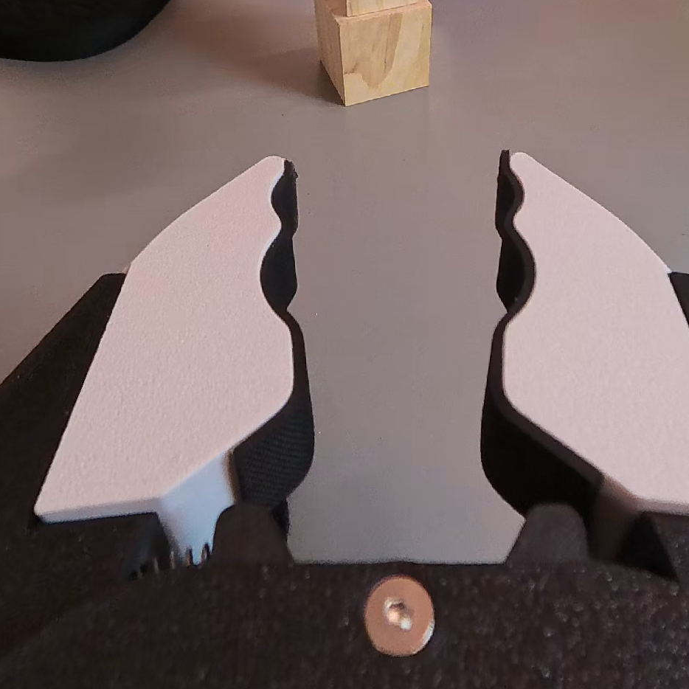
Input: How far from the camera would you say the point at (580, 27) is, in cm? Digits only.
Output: 33.2
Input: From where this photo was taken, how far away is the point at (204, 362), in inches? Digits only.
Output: 3.2
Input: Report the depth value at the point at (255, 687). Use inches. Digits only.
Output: 2.1
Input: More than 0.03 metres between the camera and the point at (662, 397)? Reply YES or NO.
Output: YES.
